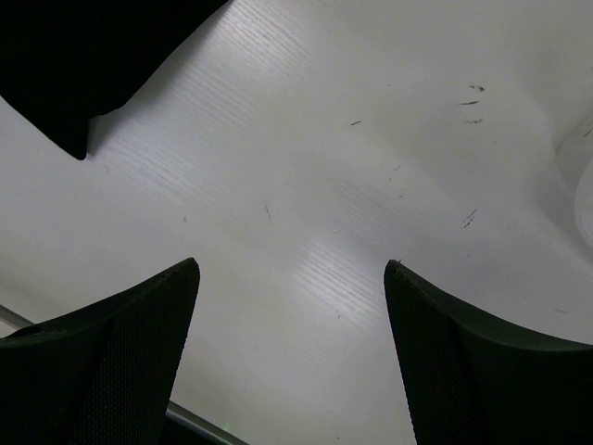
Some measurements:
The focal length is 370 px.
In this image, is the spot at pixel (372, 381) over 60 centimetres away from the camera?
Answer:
No
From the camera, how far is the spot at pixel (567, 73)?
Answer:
24.4 centimetres
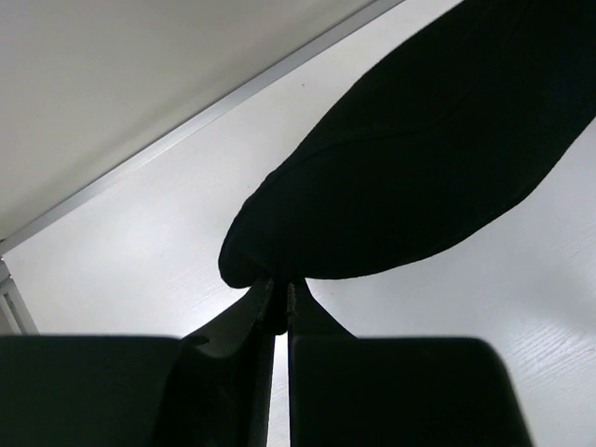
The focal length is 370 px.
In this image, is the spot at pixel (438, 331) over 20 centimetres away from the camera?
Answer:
Yes
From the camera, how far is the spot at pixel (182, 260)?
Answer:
48.8 centimetres
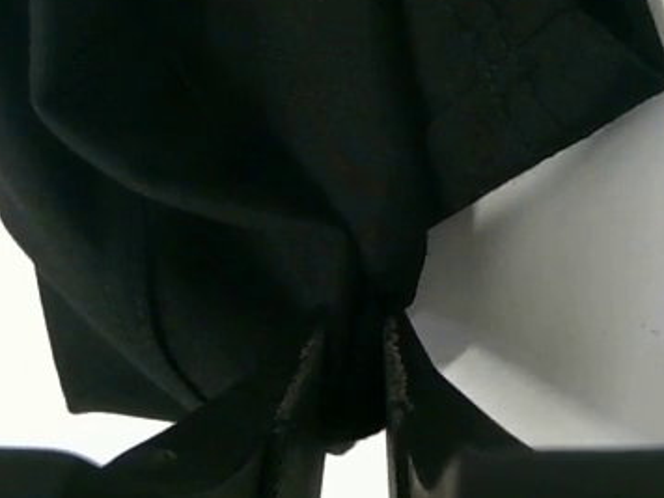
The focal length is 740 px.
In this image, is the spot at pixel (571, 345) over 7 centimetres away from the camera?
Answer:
Yes
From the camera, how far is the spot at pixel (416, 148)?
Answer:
12.8 centimetres
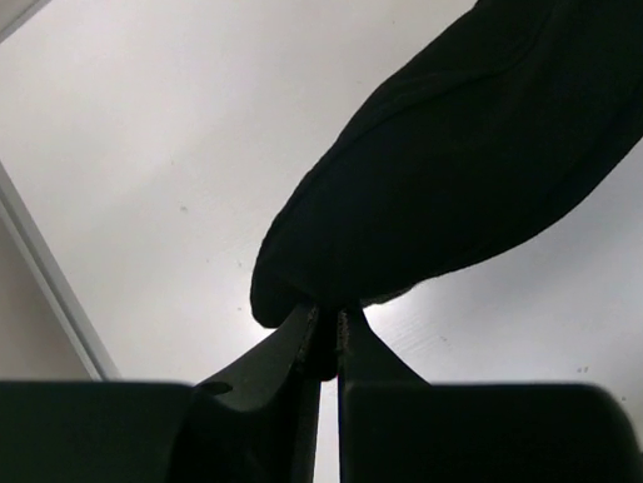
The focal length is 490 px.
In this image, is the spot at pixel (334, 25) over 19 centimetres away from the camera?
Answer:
Yes
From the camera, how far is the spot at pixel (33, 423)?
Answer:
3.3 centimetres
